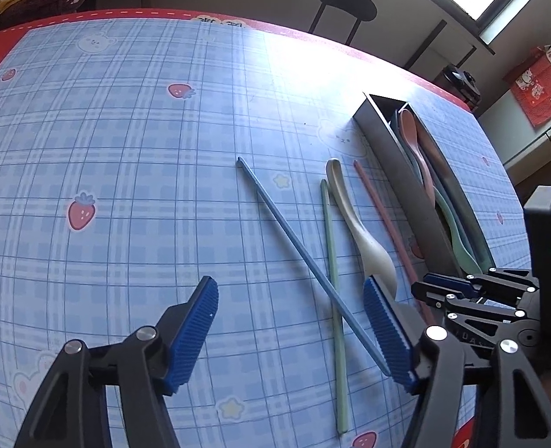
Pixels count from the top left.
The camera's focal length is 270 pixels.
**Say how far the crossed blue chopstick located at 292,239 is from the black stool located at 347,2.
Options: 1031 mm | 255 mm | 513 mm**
1031 mm

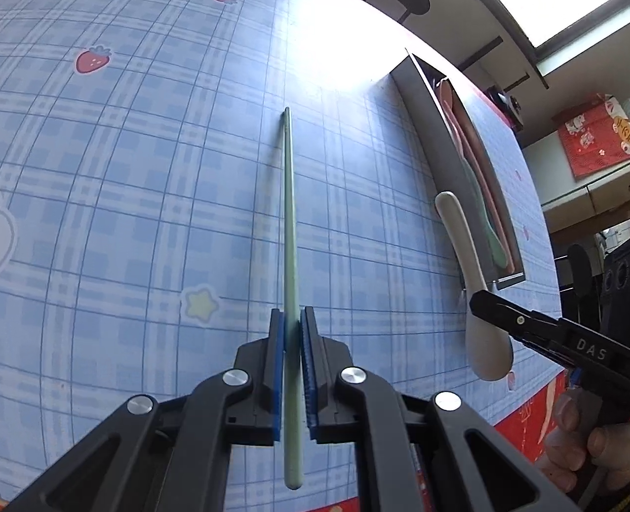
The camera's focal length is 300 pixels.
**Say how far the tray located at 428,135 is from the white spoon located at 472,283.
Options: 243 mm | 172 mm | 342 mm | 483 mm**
172 mm

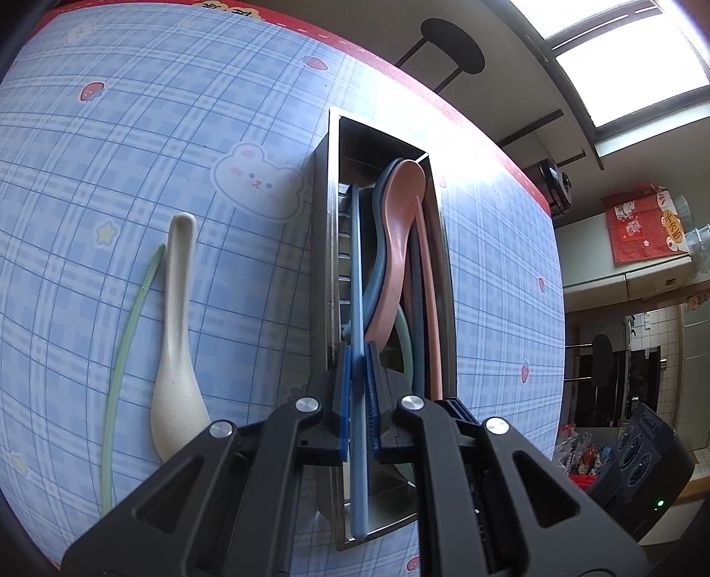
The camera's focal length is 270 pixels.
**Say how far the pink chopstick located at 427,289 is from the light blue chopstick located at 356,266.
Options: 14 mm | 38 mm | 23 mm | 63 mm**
63 mm

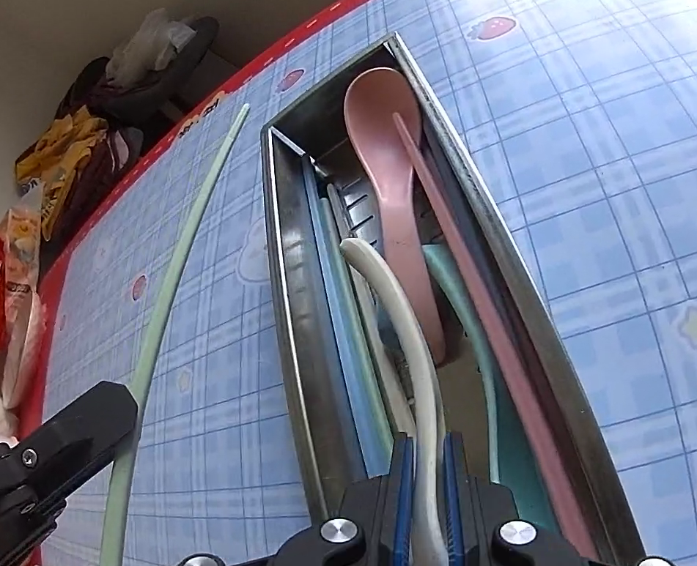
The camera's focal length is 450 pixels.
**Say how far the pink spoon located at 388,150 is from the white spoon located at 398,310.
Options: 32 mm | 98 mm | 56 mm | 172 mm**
98 mm

